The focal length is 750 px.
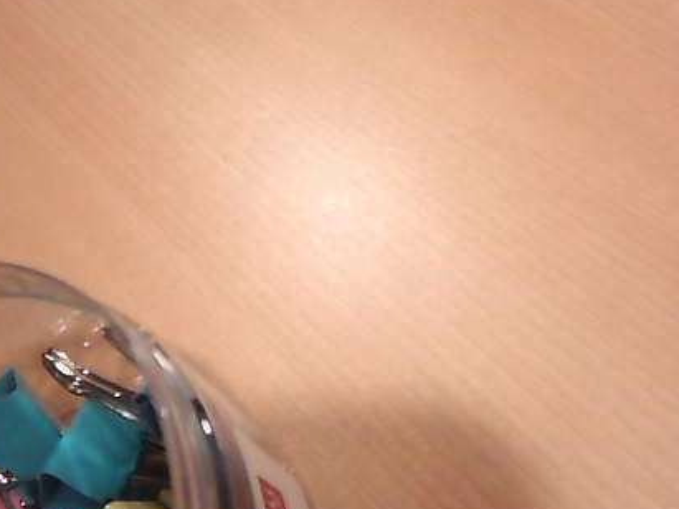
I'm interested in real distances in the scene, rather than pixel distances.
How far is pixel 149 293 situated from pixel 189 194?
0.030 metres

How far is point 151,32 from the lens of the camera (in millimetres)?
235

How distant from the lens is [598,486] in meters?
0.141

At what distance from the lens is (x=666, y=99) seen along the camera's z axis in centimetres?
17.7

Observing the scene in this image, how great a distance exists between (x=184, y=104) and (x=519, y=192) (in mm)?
100

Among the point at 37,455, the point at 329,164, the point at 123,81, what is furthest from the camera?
the point at 123,81

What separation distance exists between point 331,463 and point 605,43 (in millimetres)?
121

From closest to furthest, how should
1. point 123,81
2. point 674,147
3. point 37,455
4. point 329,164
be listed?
point 37,455, point 674,147, point 329,164, point 123,81

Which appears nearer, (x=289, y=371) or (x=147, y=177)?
(x=289, y=371)

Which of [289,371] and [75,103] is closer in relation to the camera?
[289,371]

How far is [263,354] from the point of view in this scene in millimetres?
171

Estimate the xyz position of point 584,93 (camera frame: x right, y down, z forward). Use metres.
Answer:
(0.058, -0.038, 0.183)

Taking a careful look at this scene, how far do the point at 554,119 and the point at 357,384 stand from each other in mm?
79

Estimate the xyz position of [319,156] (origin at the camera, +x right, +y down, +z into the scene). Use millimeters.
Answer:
(-5, -26, 195)

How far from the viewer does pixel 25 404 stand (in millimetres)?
147

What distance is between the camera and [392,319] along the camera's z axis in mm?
167

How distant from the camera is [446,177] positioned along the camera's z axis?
18.2 cm

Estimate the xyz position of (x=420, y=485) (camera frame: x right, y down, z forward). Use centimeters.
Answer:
(1.6, 4.6, 14.9)

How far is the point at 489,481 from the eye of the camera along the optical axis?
146 millimetres

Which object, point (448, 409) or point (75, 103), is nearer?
point (448, 409)

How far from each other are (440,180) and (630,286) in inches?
1.94

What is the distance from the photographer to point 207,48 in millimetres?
225

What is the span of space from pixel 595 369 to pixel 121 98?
0.504 feet
